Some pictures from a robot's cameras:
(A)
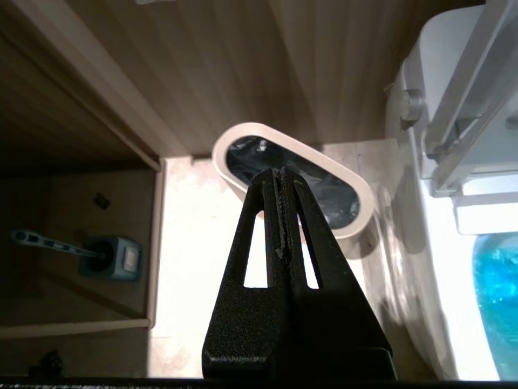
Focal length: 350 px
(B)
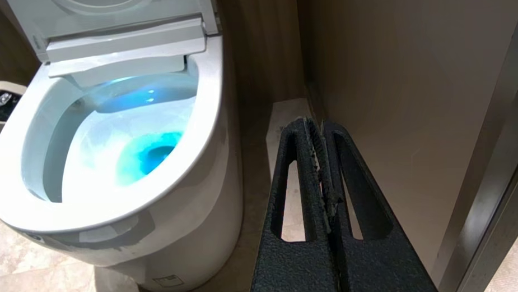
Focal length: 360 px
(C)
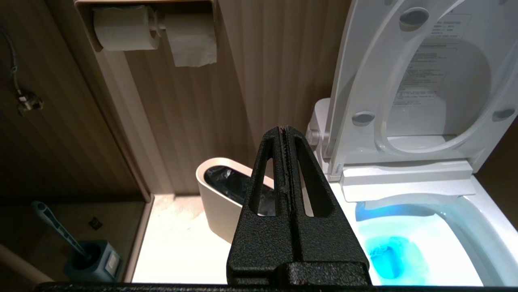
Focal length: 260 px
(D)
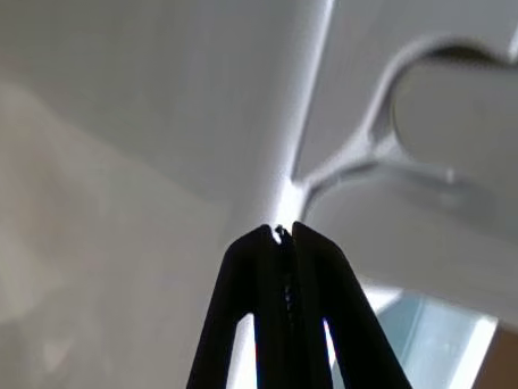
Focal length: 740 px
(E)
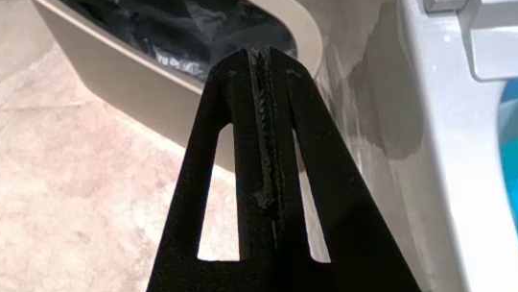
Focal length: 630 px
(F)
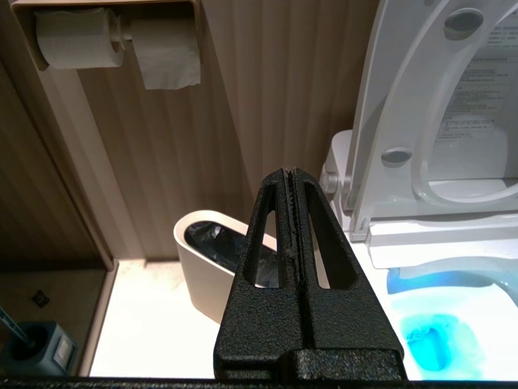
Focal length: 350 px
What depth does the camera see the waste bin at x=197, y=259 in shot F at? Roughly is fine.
760 mm.

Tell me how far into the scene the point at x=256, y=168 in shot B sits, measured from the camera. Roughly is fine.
1059 mm.

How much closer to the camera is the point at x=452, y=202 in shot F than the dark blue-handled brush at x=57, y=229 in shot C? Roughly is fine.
87 mm.

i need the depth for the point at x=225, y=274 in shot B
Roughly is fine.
821 mm.

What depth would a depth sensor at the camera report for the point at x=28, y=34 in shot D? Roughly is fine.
339 mm.

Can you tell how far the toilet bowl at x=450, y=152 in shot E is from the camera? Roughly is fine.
460 mm.

